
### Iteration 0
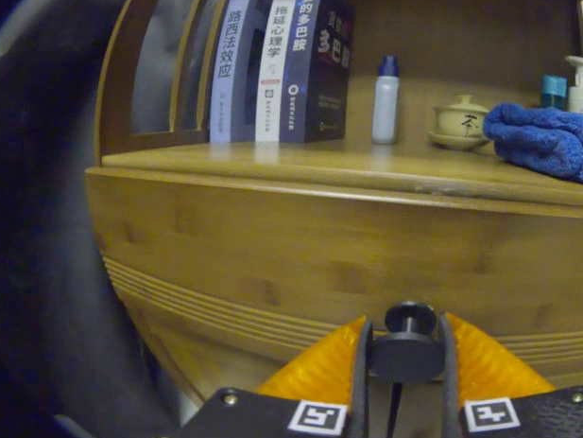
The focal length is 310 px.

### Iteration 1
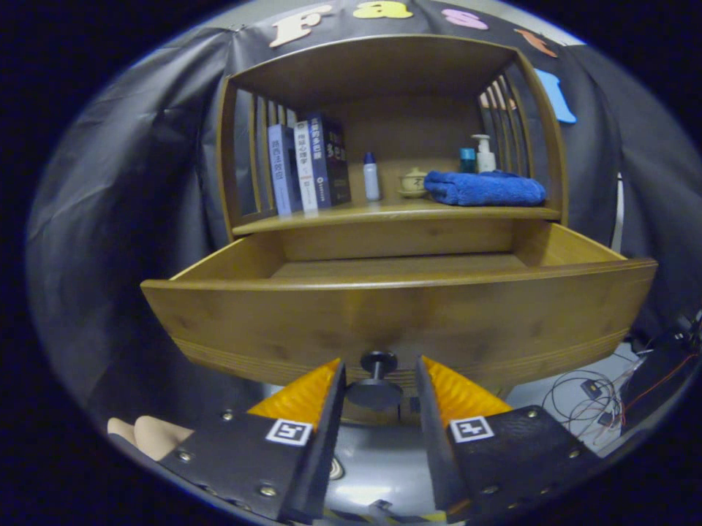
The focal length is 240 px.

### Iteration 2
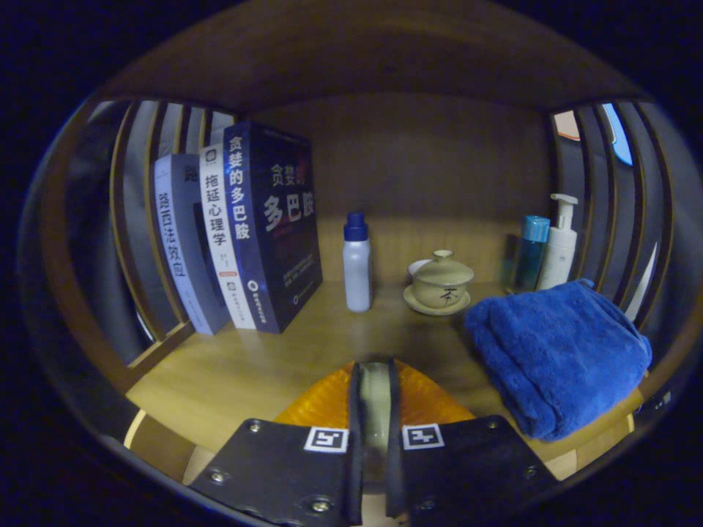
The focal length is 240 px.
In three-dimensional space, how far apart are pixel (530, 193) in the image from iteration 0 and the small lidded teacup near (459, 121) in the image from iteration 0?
roughly 9.7 inches
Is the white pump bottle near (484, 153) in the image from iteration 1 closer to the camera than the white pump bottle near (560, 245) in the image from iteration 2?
nope
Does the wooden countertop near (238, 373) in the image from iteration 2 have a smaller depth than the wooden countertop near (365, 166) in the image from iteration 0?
nope
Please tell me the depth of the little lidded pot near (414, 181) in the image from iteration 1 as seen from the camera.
roughly 19.6 inches
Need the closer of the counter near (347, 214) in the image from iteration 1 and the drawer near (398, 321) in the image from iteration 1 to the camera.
the drawer
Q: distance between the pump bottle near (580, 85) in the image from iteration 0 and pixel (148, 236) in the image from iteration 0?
roughly 20.8 inches
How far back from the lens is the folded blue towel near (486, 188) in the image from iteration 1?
roughly 11.4 inches
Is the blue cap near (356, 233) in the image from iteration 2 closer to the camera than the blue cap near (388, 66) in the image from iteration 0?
yep
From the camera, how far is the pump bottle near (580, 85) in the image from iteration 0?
roughly 9.5 inches
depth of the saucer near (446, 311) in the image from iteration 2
roughly 10.3 inches
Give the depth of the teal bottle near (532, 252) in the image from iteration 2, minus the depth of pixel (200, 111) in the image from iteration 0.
-4.3 inches
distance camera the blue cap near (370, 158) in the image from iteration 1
roughly 20.6 inches
